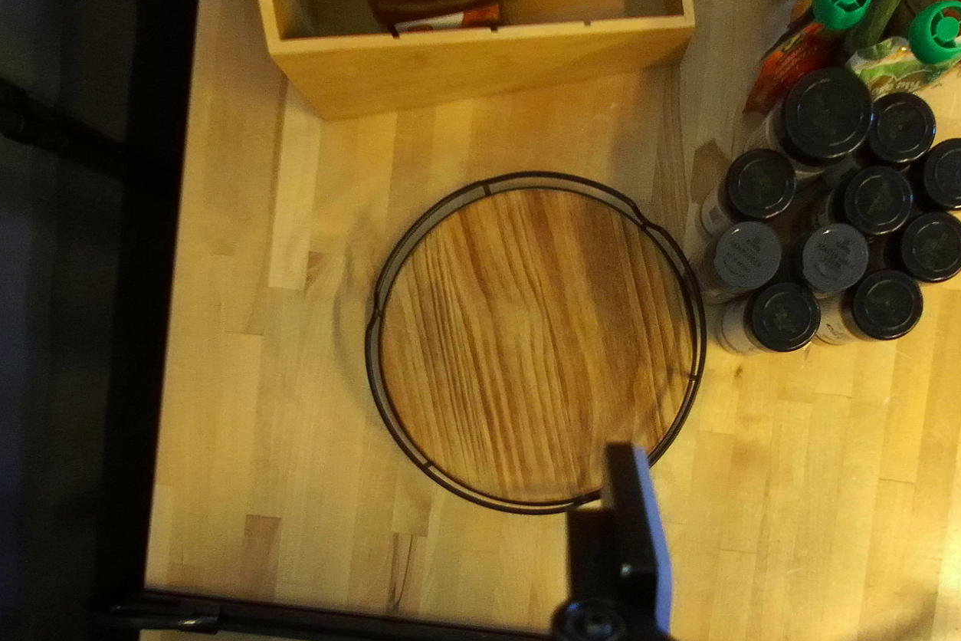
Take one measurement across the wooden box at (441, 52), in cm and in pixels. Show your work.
Actual size ≈ 28.2 cm
Endpoints: (270, 52), (680, 52)
Size in the image = 680 - 270 = 410 px
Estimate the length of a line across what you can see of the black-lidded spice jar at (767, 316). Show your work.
Actual size ≈ 4.0 cm
Endpoints: (766, 287), (770, 351)
Size in the image = sqrt((770 - 766)^2 + (351 - 287)^2) = 64 px
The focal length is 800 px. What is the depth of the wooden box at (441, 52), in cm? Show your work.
Depth = focal length * actual size / size in the image = 800 * 28.2 / 410 = 55.0 cm
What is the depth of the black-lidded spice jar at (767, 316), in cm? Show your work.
Depth = focal length * actual size / size in the image = 800 * 4.0 / 64 = 50.0 cm
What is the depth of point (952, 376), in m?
0.607
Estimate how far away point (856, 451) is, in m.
0.611
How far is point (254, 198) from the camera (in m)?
0.609
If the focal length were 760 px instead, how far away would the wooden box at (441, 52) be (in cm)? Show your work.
Depth = focal length * actual size / size in the image = 760 * 28.2 / 410 = 52.3 cm
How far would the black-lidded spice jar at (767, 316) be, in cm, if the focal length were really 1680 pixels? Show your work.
Depth = focal length * actual size / size in the image = 1680 * 4.0 / 64 = 105.0 cm
